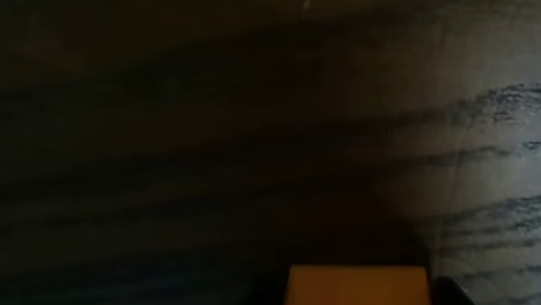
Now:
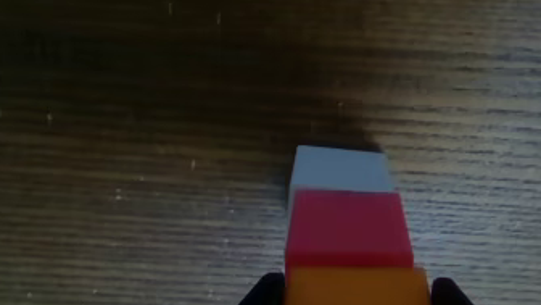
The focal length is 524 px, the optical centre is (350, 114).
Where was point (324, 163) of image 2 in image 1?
out of view
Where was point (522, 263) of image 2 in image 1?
out of view
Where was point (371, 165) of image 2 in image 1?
out of view
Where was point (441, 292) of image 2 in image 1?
on the gripper
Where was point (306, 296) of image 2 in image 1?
on the gripper
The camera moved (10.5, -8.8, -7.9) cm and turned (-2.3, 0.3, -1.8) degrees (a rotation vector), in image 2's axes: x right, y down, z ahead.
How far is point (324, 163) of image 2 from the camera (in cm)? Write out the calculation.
In image 1: out of view, so can't triangulate
Estimated depth ≈ 14.1 cm
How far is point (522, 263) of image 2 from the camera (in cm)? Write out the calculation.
In image 1: out of view, so can't triangulate
Estimated depth ≈ 16.6 cm
